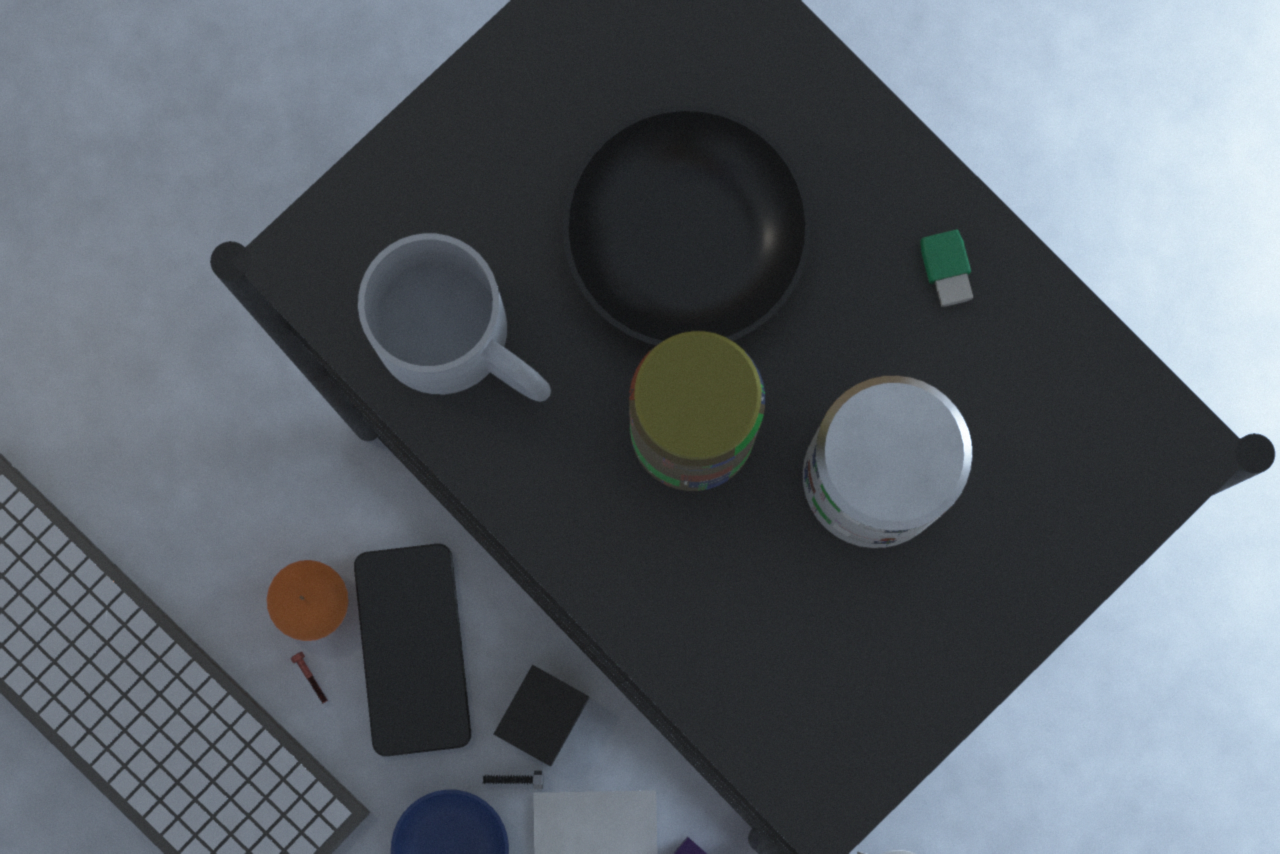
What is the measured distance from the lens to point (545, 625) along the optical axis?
2.02 meters

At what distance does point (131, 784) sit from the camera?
1.99 metres

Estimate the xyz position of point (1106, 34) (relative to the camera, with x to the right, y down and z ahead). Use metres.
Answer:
(0.372, -0.313, 2.081)

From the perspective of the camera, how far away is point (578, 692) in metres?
1.98

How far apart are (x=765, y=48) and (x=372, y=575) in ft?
2.52

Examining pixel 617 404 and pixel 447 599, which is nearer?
pixel 617 404

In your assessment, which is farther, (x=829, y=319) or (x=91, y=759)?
(x=91, y=759)

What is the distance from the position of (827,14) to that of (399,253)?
86.8 centimetres

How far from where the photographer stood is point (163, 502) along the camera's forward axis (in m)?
2.04

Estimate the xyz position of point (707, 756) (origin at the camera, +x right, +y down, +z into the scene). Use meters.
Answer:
(0.034, 0.167, 1.327)

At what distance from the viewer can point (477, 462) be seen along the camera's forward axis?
1.35 m

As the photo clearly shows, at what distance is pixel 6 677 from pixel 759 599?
869 millimetres

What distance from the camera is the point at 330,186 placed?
1.36 m

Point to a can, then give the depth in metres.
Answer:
[886,461], 1.235 metres

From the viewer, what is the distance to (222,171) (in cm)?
206.8

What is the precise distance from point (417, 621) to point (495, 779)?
13.5 centimetres

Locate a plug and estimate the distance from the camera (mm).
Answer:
(947, 266), 1347 mm

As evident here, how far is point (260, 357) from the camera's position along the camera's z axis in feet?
6.72
